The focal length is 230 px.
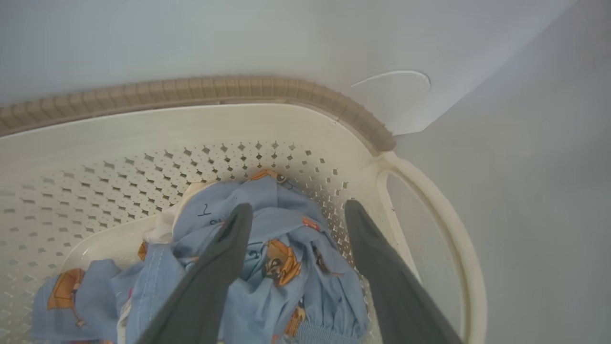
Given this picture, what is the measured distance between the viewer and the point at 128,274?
0.633 feet

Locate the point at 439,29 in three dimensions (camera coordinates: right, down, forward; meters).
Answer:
(0.078, -0.080, 0.135)

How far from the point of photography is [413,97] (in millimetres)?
202

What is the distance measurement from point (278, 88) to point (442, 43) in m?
0.108

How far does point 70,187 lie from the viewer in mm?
154

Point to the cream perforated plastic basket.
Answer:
[286,123]

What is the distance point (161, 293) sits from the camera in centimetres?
14.8

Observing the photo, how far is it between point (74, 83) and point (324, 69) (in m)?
0.125

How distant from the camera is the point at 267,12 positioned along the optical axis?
99mm

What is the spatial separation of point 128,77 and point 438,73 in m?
0.200

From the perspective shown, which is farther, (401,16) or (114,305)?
(114,305)

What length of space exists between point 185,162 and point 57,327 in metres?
0.174

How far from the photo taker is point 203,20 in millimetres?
95

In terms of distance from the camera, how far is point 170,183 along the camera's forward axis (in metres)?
0.186

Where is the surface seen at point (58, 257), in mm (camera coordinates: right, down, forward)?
(-209, 77, 189)

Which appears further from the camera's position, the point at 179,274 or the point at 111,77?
the point at 179,274

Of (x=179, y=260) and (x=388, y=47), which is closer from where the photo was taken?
(x=388, y=47)

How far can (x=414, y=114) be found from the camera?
234mm
